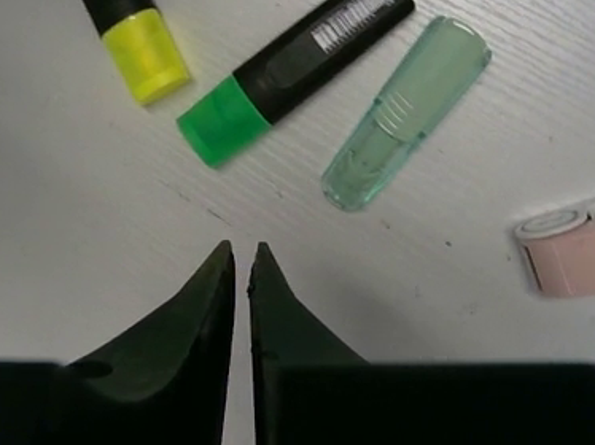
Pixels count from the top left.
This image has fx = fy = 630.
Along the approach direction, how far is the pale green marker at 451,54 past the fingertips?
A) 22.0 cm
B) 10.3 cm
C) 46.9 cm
B)
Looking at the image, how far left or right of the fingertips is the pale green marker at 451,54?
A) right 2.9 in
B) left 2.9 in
A)
